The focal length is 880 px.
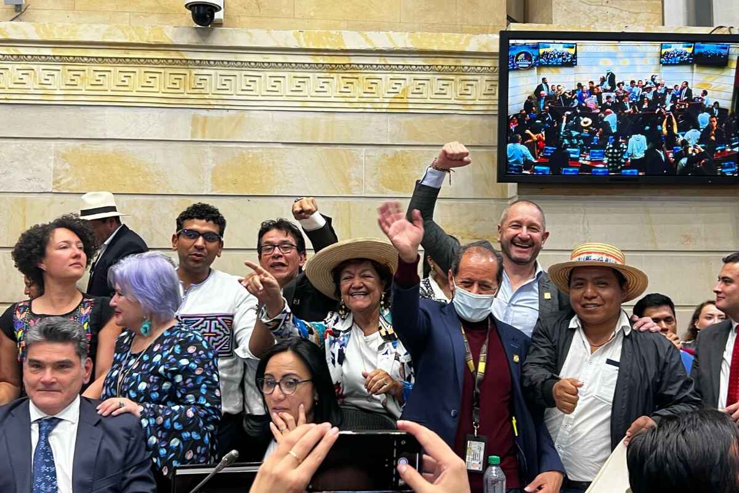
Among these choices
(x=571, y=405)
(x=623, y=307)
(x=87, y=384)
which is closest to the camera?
(x=571, y=405)

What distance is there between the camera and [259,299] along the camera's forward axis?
4062mm

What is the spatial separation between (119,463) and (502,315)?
2.08 m

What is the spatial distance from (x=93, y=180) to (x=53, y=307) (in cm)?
307

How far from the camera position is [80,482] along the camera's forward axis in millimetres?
3285

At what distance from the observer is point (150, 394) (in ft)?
12.3

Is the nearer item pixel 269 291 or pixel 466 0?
pixel 269 291

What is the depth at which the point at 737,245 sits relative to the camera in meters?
7.63

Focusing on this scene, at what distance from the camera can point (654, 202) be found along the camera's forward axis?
7.68 metres

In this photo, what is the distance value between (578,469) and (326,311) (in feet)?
5.31

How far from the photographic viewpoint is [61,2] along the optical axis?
783 cm

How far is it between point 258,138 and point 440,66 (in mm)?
1731

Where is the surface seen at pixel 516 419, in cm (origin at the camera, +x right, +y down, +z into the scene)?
(64, 75, 383)

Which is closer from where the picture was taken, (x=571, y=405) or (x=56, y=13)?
(x=571, y=405)

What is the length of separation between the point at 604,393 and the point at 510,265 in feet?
3.23

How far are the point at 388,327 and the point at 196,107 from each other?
4158 mm

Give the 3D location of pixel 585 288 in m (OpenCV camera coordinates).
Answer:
(1.01, 0.19, 4.13)

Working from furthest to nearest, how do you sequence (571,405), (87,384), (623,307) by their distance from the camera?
(623,307) > (87,384) > (571,405)

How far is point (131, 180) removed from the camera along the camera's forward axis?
755 cm

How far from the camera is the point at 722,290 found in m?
4.48

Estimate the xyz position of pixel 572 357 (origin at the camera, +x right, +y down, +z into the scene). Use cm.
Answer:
(93, 51, 404)

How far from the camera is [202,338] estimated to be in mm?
3967

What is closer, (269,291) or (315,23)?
(269,291)
